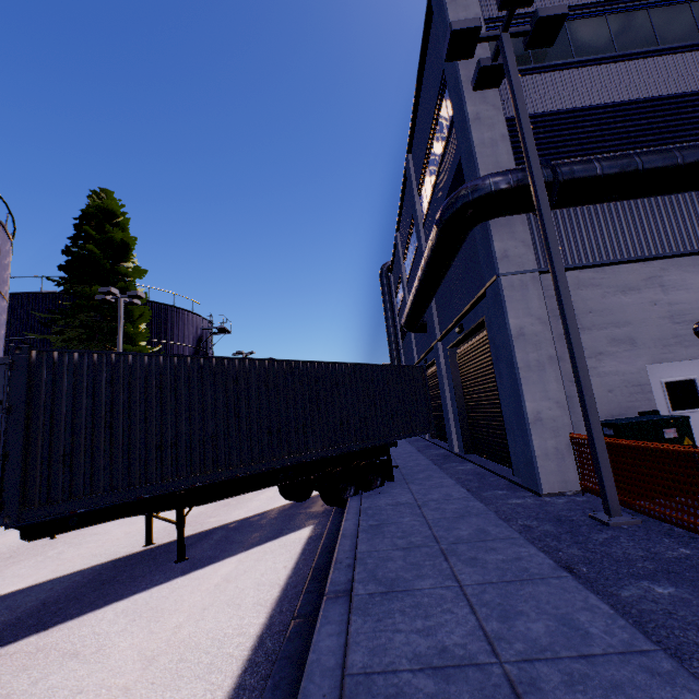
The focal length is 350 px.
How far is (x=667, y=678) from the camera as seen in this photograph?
2443 millimetres

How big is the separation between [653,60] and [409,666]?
14.6 metres

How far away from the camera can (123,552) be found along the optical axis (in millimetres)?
7332

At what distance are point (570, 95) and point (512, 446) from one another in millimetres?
9570

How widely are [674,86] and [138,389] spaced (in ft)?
48.7

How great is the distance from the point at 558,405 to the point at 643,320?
302 centimetres

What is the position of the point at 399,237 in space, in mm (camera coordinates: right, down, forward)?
(3681, -8293, 25891)

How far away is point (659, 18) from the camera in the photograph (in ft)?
32.3

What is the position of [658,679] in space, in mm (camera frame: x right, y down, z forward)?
(2157, 2310, 2443)

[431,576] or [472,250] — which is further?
[472,250]

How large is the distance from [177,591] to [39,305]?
2565cm

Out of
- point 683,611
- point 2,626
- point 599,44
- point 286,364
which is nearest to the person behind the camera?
point 683,611

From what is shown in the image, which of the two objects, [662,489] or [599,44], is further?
[599,44]

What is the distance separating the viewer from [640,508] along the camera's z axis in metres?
5.68

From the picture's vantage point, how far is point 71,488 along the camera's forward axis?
514cm

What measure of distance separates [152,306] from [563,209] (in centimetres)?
2711

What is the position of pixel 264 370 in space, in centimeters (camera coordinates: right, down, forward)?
(-191, 48, 791)

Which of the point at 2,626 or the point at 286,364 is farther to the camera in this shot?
the point at 286,364

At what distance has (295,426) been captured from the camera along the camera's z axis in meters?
8.20

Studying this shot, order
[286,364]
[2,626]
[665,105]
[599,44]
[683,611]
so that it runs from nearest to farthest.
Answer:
[683,611] < [2,626] < [286,364] < [665,105] < [599,44]

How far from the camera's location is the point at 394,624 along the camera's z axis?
11.2ft

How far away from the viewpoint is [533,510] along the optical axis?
6.74 m

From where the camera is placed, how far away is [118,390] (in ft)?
19.1
